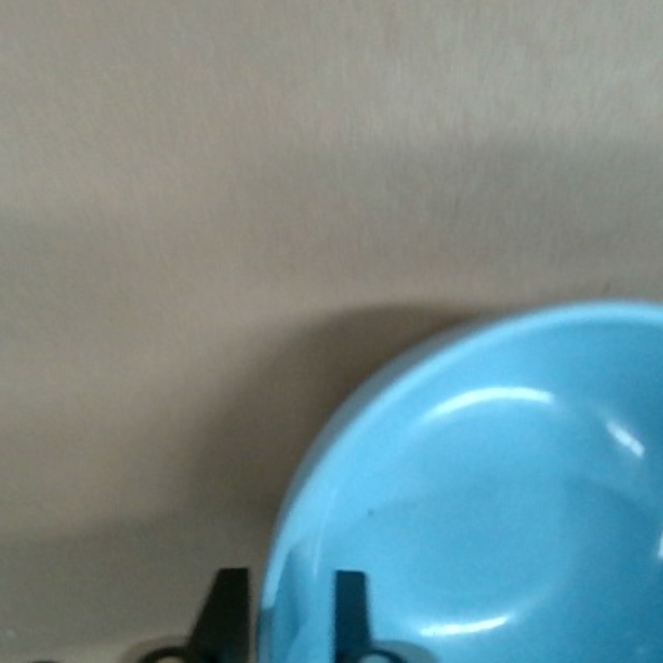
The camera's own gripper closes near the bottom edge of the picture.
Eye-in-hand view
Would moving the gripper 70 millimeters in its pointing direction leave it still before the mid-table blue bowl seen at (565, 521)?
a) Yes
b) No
b) No
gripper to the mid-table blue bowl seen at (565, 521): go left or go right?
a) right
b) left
a) right
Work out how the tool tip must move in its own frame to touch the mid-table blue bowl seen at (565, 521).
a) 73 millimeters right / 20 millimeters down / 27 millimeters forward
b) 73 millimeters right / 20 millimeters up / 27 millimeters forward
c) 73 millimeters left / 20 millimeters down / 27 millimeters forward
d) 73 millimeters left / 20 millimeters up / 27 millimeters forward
b) 73 millimeters right / 20 millimeters up / 27 millimeters forward
